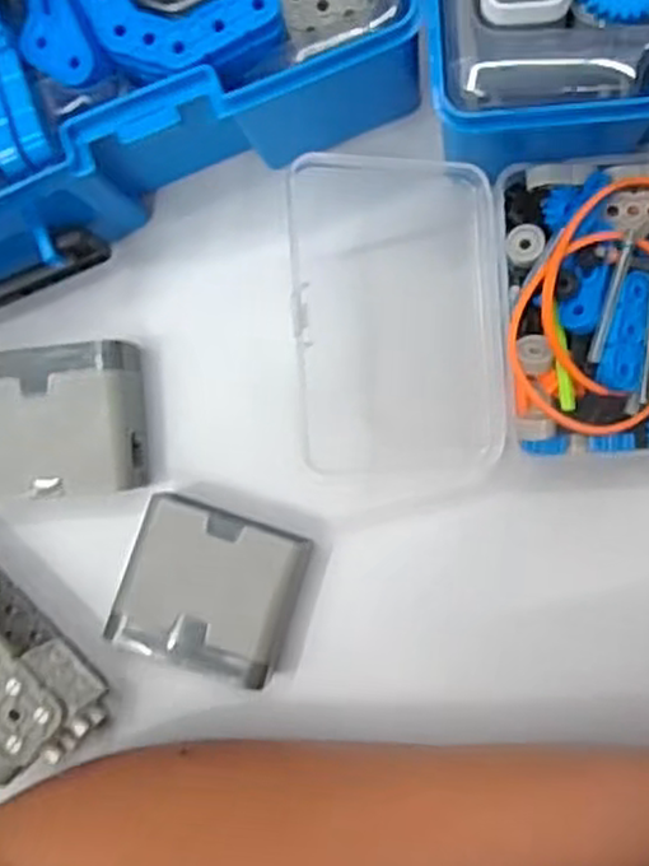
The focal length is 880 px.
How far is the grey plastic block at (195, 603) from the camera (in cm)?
30.1
